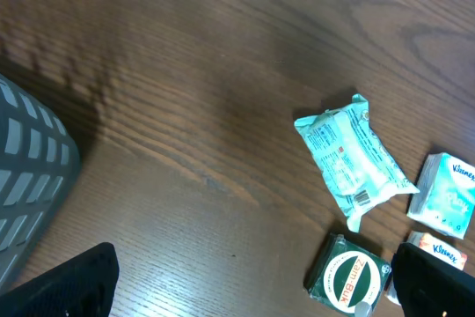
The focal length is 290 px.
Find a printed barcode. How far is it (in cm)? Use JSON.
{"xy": [361, 197], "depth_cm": 27.3}
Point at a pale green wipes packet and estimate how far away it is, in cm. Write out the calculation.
Position in the image: (365, 179)
Edges: (327, 110), (379, 202)
Apparent size = √((379 - 327)² + (202 - 110)²) = 106 px
Real size ≈ 10.1 cm
Distance from the camera = focal length · real size / apparent size = 290 · 10.1 / 106 = 27.6 cm
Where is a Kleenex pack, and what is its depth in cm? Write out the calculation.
Position in the image: (450, 180)
Edges: (434, 228), (458, 159)
Apparent size = √((458 - 434)² + (228 - 159)²) = 73 px
Real size ≈ 7.5 cm
Distance from the camera = focal length · real size / apparent size = 290 · 7.5 / 73 = 29.8 cm
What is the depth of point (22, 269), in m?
0.264
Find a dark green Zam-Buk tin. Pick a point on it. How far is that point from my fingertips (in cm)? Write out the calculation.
Where the fingertips would meet: pixel (250, 260), depth ≈ 9.5 cm
Dark green Zam-Buk tin: pixel (345, 282), depth ≈ 26.7 cm
Forward = object depth - fingertip depth = 26.7 - 9.5 = 17.2 cm
Right of the fingertips ≈ 8.7 cm
Down from the fingertips ≈ 8.2 cm
Distance = √(forward² + right² + down²) = √(17.2² + 8.7² + 8.2²) = 20.9 cm
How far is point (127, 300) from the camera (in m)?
0.269
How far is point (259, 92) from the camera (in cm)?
31.1
